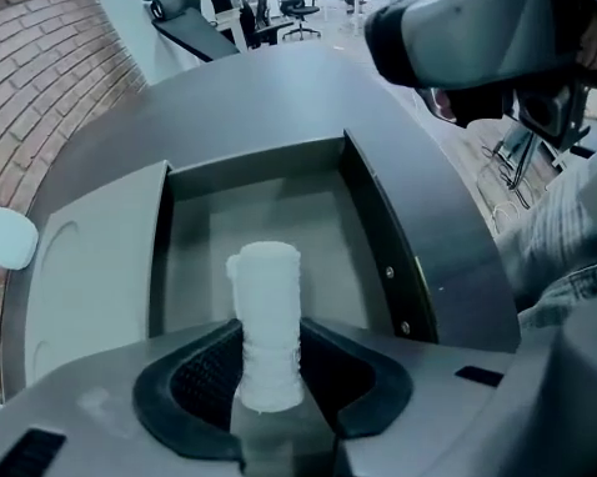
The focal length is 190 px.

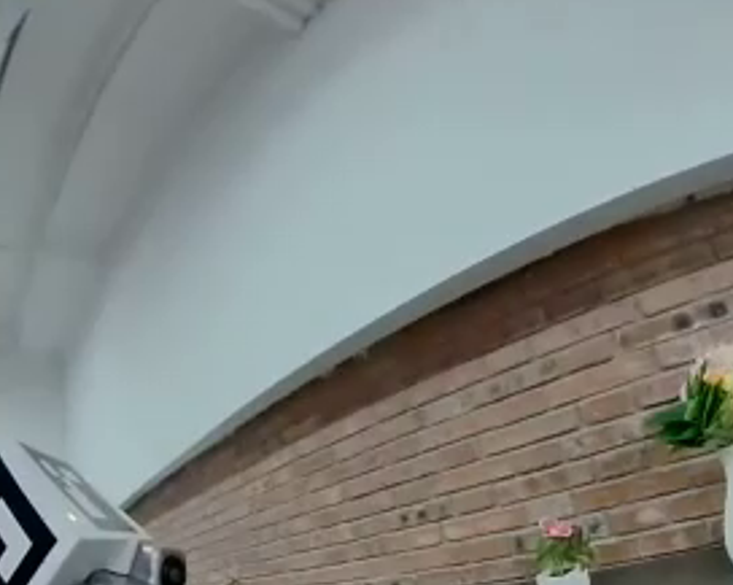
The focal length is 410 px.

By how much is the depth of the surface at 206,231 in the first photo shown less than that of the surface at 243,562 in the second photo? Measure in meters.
1.288 metres
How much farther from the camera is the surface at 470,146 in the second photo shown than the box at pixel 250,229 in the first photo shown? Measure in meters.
0.769 metres
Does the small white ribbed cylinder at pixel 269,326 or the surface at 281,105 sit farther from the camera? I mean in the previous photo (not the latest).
the surface at 281,105
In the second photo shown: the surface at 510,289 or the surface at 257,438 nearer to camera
the surface at 510,289
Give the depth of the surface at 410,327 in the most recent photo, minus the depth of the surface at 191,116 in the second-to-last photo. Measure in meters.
0.835 metres
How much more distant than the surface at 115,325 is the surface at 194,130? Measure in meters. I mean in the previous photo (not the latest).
0.130 metres
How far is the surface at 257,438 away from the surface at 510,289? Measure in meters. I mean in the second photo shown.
1.033 metres
